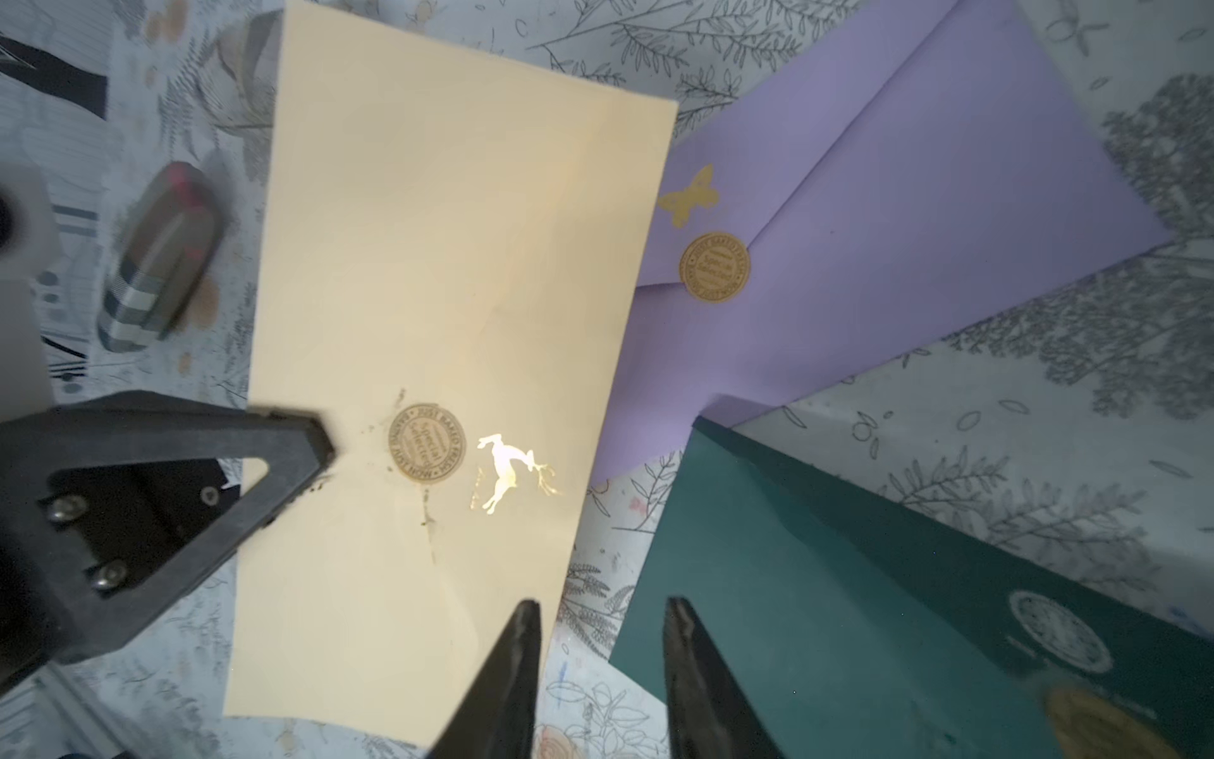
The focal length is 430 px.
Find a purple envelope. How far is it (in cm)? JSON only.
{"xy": [920, 191], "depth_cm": 14.3}
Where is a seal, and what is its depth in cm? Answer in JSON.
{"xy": [427, 441], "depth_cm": 13.8}
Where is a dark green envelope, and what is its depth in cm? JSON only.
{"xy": [900, 641], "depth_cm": 14.2}
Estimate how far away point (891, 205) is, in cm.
14.7
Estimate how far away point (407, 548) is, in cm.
14.5
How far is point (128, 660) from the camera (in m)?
0.38
